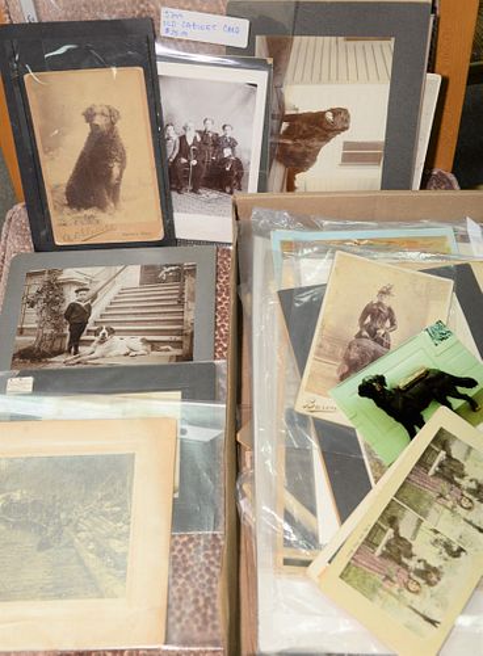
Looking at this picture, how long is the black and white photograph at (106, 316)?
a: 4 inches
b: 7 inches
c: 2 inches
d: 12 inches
b: 7 inches
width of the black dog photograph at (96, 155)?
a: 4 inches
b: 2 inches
a: 4 inches
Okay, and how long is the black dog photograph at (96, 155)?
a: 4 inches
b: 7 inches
b: 7 inches
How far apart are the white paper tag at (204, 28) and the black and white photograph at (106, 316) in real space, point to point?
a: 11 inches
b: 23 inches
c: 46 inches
a: 11 inches
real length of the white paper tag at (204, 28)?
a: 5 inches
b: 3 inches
b: 3 inches
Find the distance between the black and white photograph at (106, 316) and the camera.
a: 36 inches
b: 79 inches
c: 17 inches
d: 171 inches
a: 36 inches
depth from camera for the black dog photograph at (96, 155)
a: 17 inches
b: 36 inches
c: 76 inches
b: 36 inches
